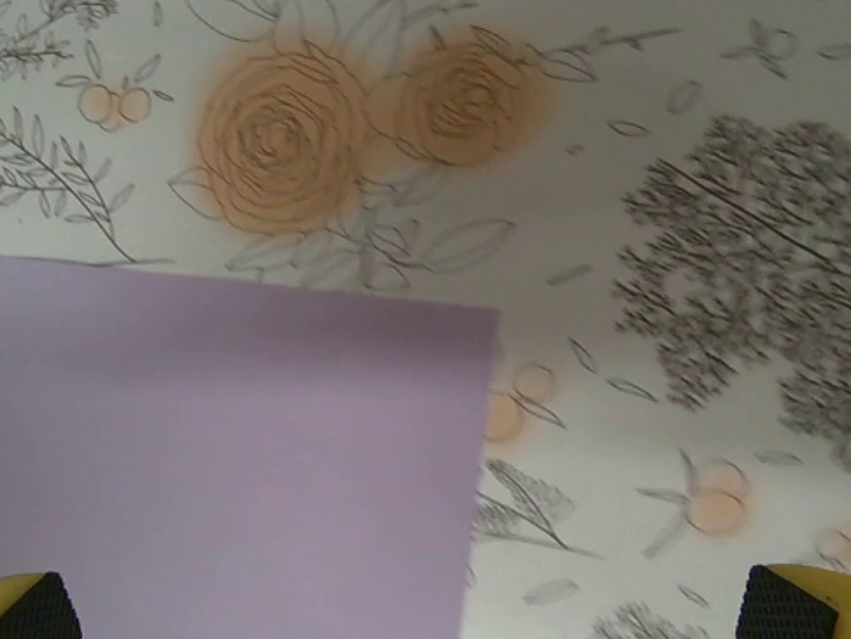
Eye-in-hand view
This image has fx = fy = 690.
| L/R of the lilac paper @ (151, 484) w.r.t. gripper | Left. |
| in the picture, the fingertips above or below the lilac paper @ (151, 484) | Below. |
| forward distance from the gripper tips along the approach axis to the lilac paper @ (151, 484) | 2.5 in. |
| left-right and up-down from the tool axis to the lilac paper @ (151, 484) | Left 2.3 in, then down 1.1 in. |
